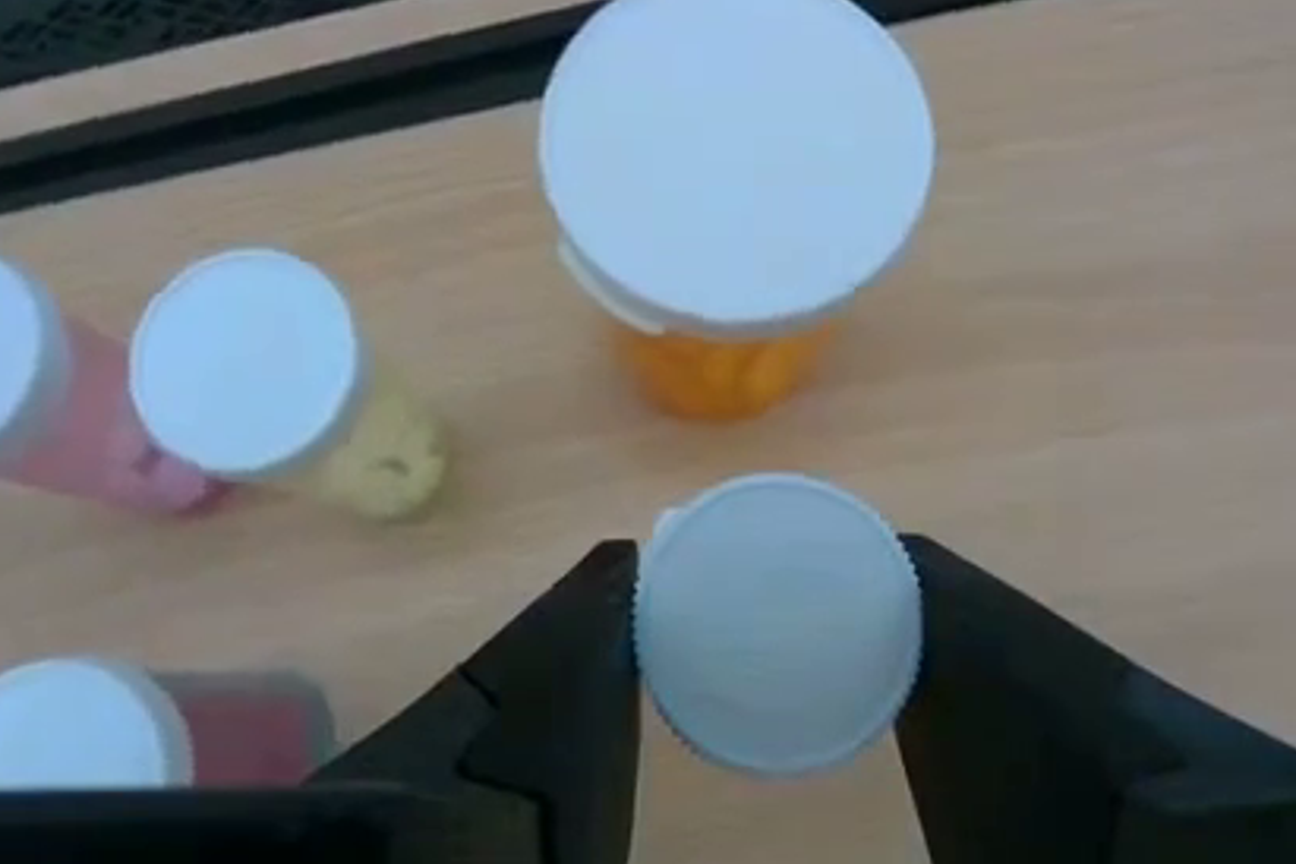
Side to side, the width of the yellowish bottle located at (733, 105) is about 0.045 metres.
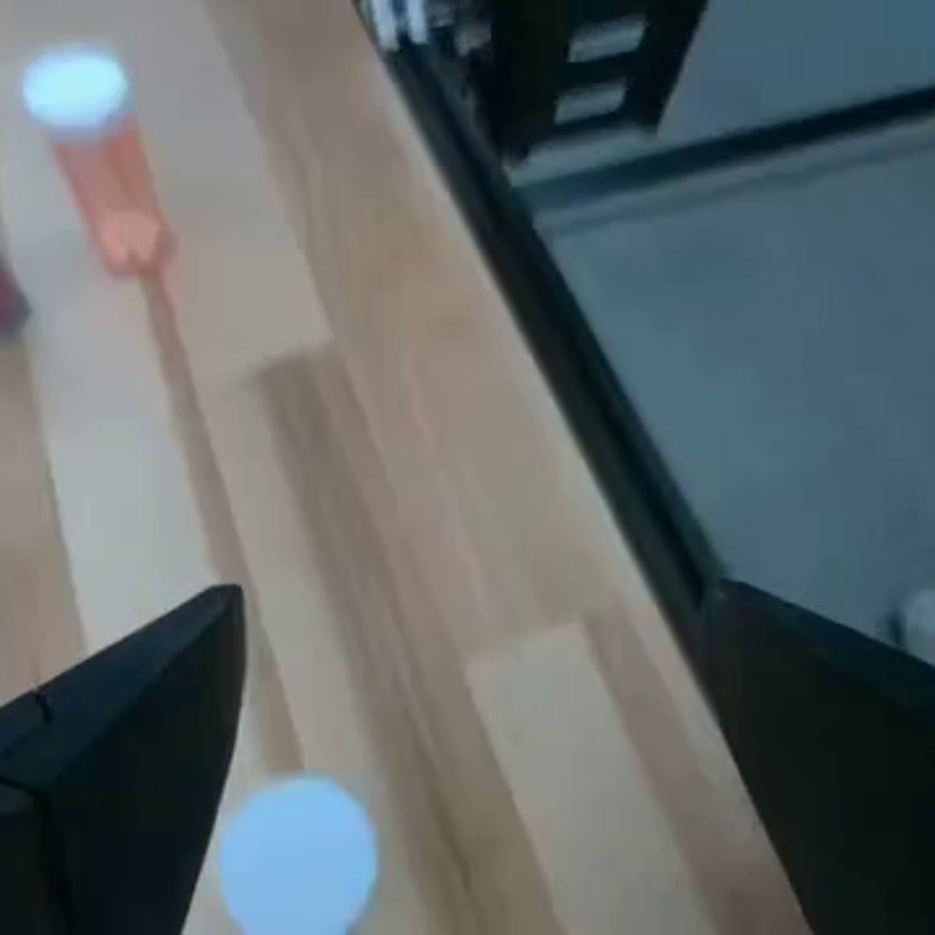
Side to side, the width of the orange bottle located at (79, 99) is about 0.024 metres.
